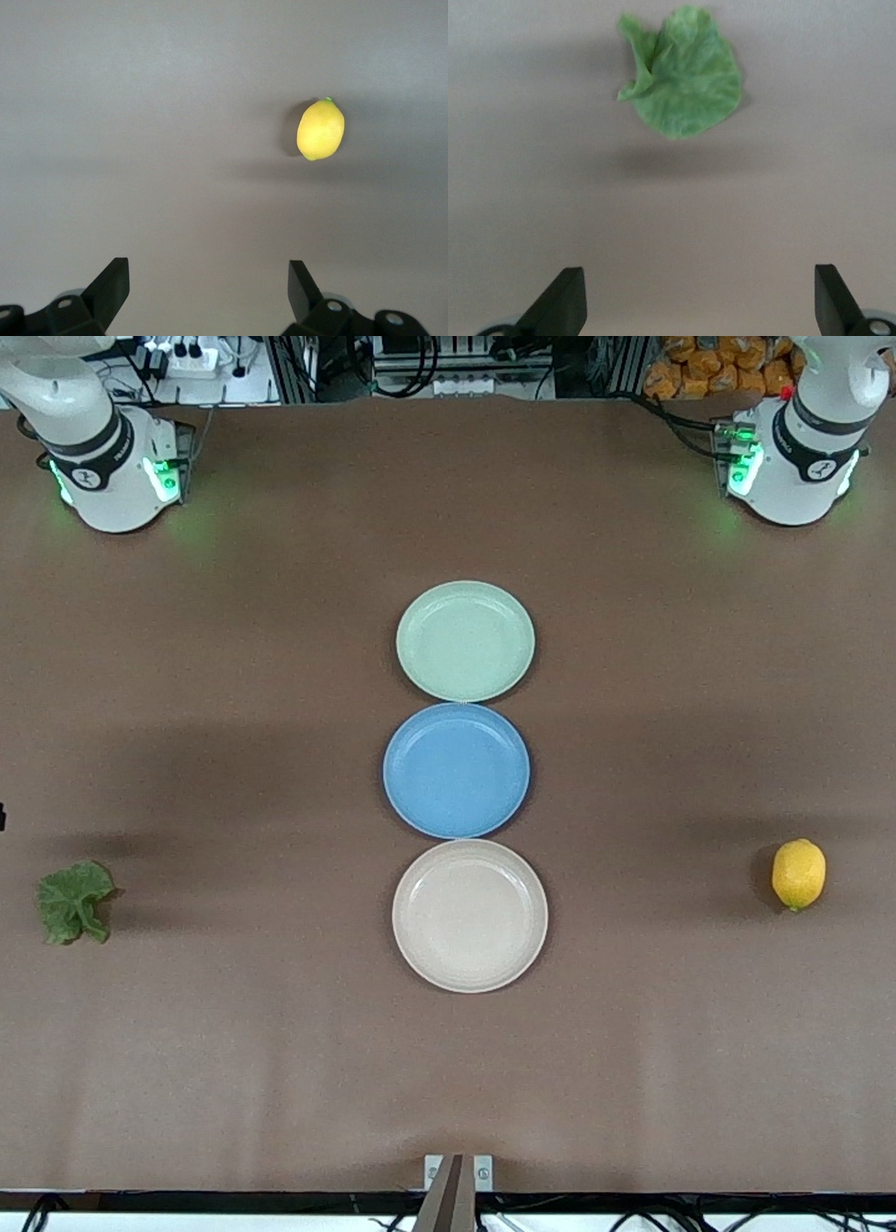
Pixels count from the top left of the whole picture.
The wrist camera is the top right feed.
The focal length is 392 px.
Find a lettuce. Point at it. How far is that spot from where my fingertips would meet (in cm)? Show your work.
Where the fingertips would meet: at (701, 270), depth ≈ 16.4 cm
Lettuce: at (684, 73), depth ≈ 34.0 cm
Forward = object depth − fingertip depth = 34.0 − 16.4 = 17.6 cm
Right of the fingertips ≈ -2.6 cm
Down from the fingertips ≈ -10.7 cm
Distance = √(forward² + right² + down²) = √(17.6² + (-2.6)² + (-10.7)²) = 20.8 cm
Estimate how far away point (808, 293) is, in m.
0.403
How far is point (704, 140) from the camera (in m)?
0.360
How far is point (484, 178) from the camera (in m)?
0.373
